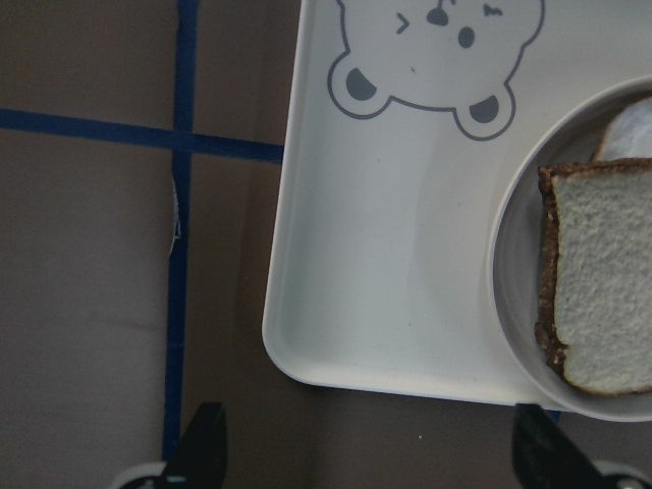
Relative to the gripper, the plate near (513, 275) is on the right.
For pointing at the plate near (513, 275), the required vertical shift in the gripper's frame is up.
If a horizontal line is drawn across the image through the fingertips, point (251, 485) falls below it.
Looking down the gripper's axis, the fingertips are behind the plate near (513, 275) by 12.2 cm.
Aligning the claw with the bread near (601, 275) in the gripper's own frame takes 13.1 cm right and 3.2 cm up.
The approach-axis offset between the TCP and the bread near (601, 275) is 9.5 cm.
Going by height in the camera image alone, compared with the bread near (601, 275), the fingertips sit lower.
